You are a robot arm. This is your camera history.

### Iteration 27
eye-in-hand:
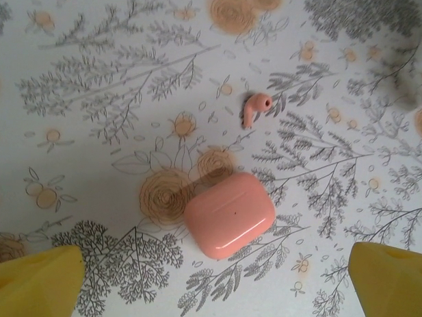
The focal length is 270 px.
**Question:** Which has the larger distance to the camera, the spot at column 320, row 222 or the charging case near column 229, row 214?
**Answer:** the spot at column 320, row 222


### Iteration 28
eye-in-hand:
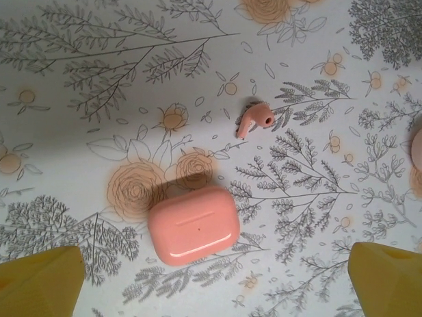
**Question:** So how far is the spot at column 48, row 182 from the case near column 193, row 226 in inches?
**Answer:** 3.8 inches

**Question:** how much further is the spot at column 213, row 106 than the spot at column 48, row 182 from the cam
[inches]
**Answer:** 1.1 inches

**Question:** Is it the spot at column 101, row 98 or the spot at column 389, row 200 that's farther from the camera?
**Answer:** the spot at column 389, row 200

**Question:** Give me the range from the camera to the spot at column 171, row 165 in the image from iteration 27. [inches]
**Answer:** 7.6 inches


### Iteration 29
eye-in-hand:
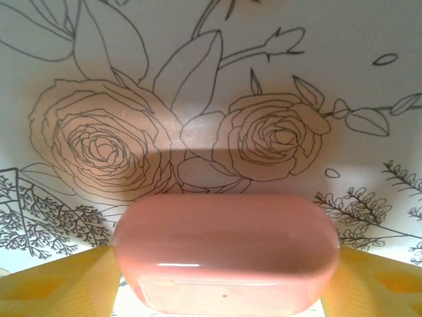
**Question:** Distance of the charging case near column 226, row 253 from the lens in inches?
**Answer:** 2.4 inches

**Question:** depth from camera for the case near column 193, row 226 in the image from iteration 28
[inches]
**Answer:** 6.7 inches

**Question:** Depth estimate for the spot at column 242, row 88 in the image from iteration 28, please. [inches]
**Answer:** 7.8 inches

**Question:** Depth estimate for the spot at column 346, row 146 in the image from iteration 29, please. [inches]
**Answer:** 2.6 inches

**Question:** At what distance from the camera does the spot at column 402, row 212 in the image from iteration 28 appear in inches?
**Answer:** 9.5 inches

